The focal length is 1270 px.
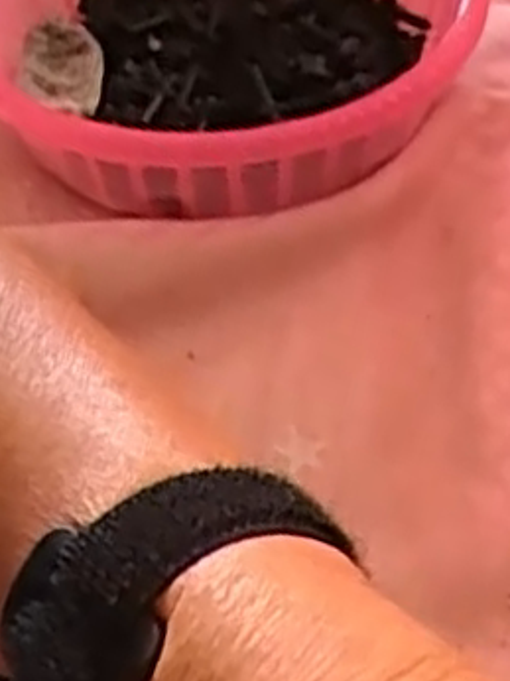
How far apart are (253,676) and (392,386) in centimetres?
17.9

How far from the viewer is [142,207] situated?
1.286ft

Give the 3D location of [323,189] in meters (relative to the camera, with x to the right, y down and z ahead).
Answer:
(0.021, -0.046, 0.394)

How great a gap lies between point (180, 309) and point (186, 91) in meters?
0.086

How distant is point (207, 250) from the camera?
0.388 m

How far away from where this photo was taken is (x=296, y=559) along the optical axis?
216mm

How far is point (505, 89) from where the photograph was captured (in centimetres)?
43.2

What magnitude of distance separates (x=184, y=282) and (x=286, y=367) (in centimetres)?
4.2

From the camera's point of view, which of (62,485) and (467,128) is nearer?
(62,485)

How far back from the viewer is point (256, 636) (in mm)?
195

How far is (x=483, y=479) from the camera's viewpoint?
335 mm

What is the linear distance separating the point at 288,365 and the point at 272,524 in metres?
0.152

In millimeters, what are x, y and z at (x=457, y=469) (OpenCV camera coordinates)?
(54, 35, 339)

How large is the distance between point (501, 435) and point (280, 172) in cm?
10.0

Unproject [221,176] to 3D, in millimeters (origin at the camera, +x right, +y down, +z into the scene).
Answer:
(-10, -47, 372)

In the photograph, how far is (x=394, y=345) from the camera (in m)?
0.369

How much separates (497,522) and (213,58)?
19.6cm

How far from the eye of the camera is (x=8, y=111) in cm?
38.0

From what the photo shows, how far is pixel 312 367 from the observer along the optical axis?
0.369 m
